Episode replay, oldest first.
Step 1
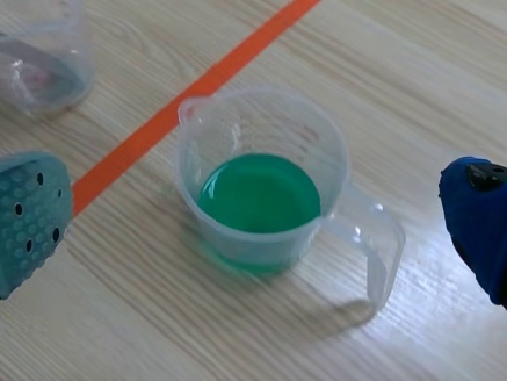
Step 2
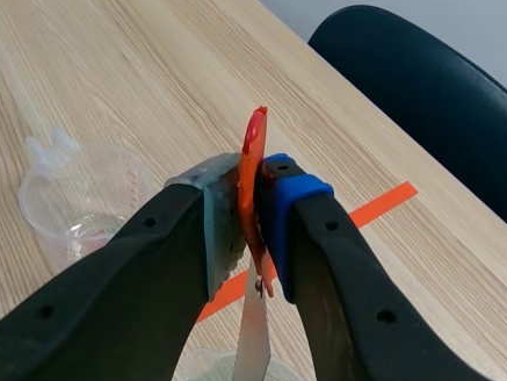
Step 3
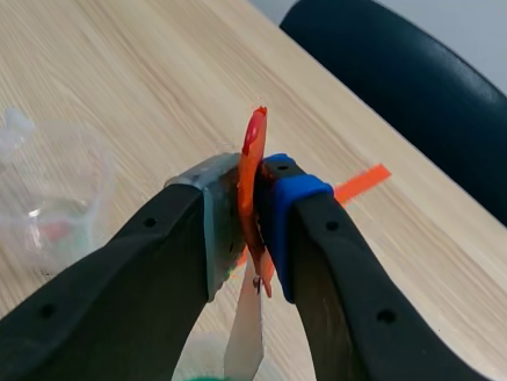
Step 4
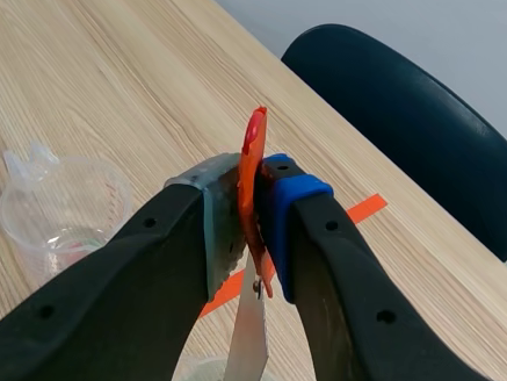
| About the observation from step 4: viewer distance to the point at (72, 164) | 15.2 inches |
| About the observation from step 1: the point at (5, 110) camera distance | 14.0 inches |
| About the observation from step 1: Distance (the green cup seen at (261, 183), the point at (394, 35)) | 8.5 inches |
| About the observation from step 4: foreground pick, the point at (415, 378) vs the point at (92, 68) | The point at (415, 378) |
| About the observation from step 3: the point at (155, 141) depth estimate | 18.9 inches |
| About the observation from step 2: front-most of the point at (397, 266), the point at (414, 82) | The point at (397, 266) |
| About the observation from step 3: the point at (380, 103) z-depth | 23.8 inches |
